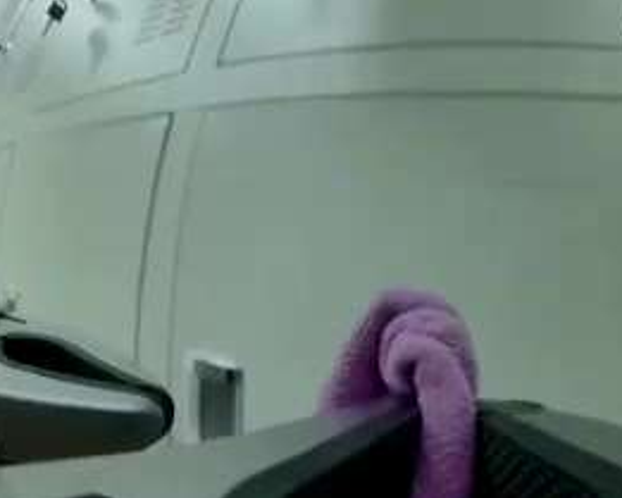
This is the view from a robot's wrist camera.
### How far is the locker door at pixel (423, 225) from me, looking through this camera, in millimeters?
roughly 161 millimeters

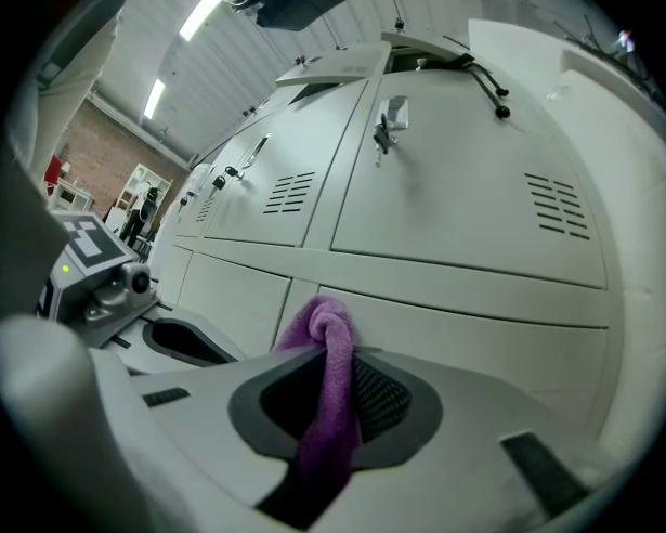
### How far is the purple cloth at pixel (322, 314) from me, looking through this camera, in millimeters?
roughly 107 millimeters

